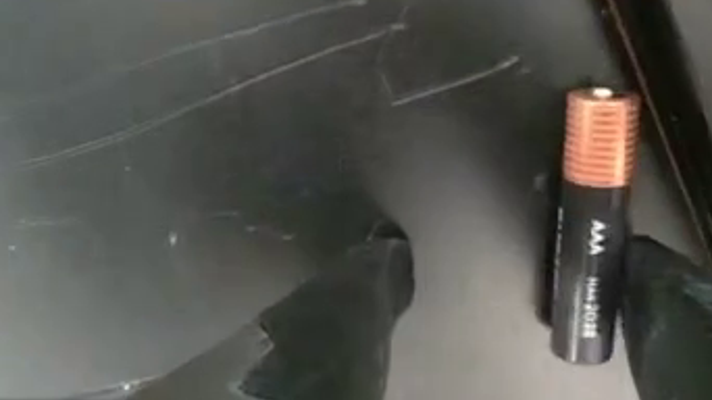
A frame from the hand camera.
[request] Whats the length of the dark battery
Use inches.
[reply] Best guess, 1.7 inches.
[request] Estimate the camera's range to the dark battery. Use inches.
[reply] Its depth is about 3.9 inches.
